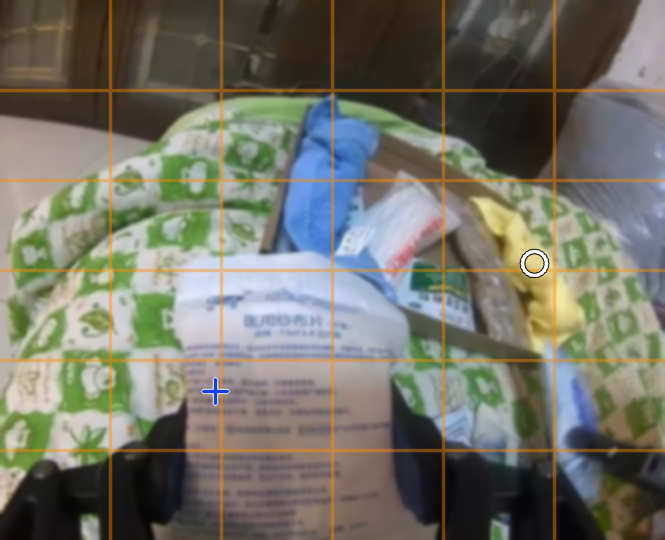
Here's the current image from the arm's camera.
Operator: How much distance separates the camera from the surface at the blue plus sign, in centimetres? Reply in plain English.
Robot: The camera is 8.5cm from the surface at the blue plus sign.
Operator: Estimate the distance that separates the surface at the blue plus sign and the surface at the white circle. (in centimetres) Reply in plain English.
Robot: ~32.3cm
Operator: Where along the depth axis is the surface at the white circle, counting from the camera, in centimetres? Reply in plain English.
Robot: It's about 29.7cm away.
